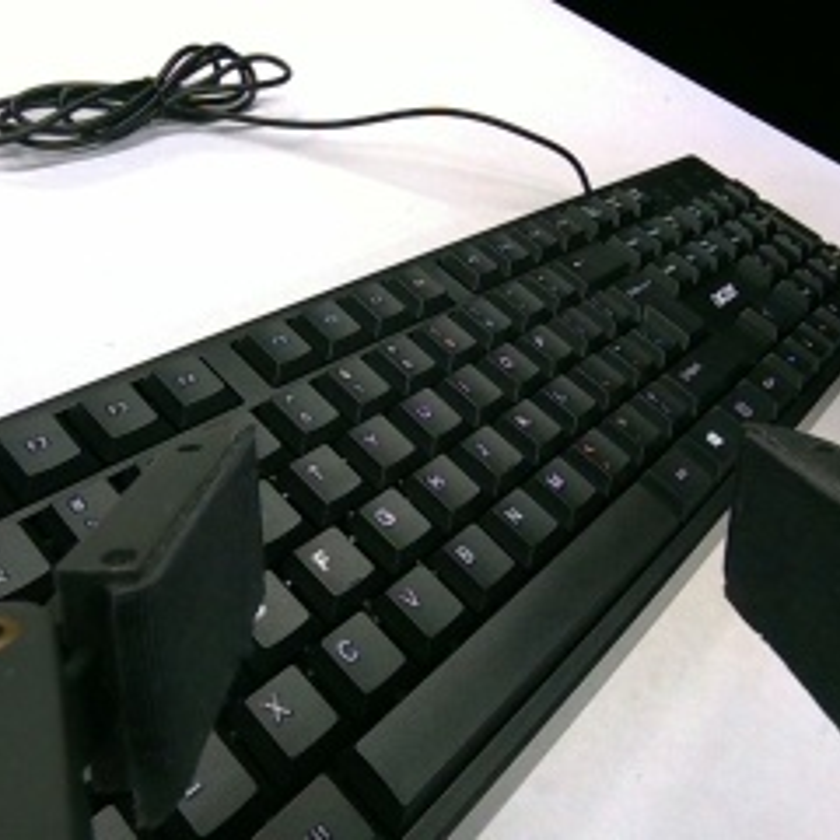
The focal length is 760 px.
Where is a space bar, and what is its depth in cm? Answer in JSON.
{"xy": [404, 761], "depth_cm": 14.2}
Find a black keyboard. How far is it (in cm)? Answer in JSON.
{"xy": [502, 397], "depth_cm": 21.8}
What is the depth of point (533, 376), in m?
0.229
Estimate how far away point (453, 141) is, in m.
0.374
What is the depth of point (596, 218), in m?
0.310
